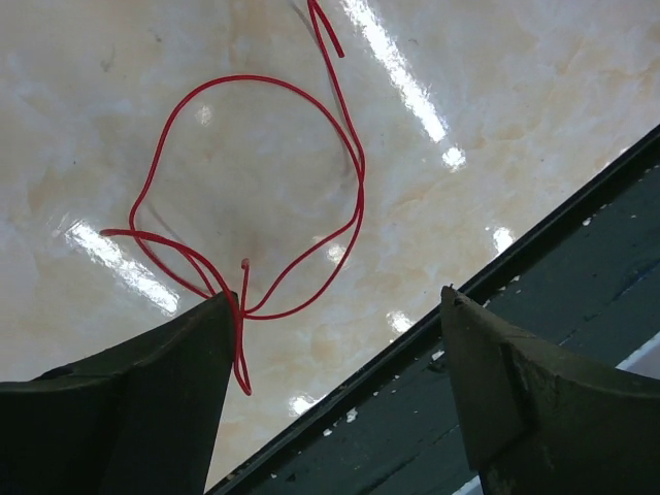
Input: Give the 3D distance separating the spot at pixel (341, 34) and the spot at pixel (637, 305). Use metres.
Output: 0.256
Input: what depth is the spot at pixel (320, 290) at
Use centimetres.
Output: 21.6
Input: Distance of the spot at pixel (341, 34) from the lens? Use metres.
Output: 0.175
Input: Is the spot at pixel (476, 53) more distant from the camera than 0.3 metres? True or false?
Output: false
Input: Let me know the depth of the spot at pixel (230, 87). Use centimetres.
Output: 17.2
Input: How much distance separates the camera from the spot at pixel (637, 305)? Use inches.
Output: 10.5
